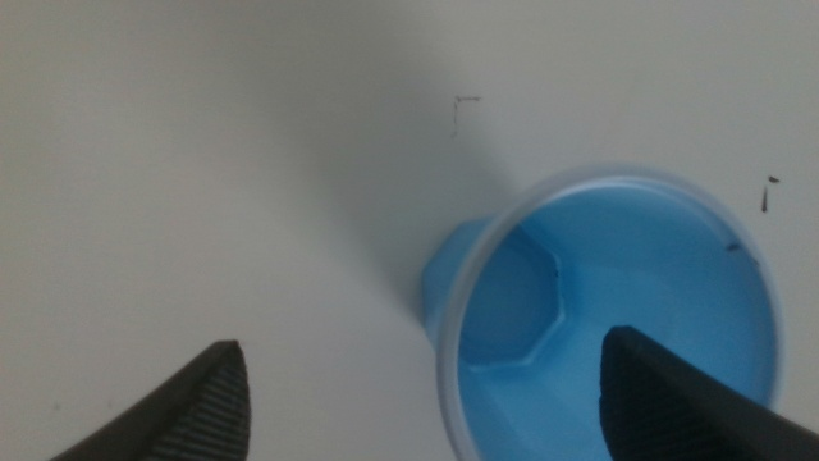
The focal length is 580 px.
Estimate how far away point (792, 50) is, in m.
0.20
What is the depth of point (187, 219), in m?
0.16
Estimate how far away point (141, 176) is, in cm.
16.0
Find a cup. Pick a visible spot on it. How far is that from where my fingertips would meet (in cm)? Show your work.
Where the fingertips would meet: pixel (434, 372), depth ≈ 11.9 cm
Cup: pixel (614, 295), depth ≈ 16.8 cm
Ahead = object depth − fingertip depth = 16.8 − 11.9 = 4.9 cm
Right of the fingertips ≈ 5.4 cm
Down from the fingertips ≈ -1.1 cm
Straight-line distance = √(ahead² + right² + down²) = √(4.9² + 5.4² + (-1.1)²) = 7.4 cm
